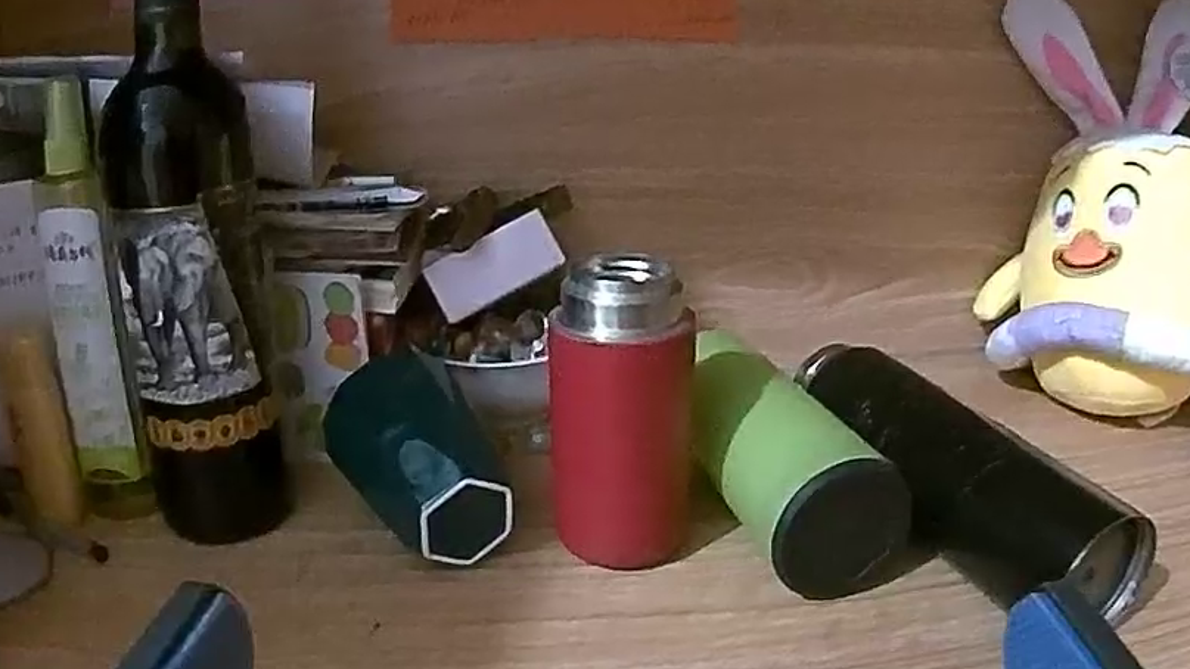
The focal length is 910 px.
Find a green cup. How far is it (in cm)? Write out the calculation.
Location: (789, 469)
Opposite edges: (739, 520), (831, 414)
Apparent size = sqrt((831 - 739)**2 + (520 - 414)**2) = 140 px
Actual size ~ 5.9 cm
Depth = focal length * actual size / apparent size = 910 * 5.9 / 140 = 38.4 cm
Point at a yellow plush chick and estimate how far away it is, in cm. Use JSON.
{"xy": [1125, 276], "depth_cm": 46.0}
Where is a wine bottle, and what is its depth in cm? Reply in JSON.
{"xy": [174, 149], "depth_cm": 33.2}
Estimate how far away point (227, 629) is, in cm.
9.8
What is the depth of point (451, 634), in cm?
34.3
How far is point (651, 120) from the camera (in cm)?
54.3
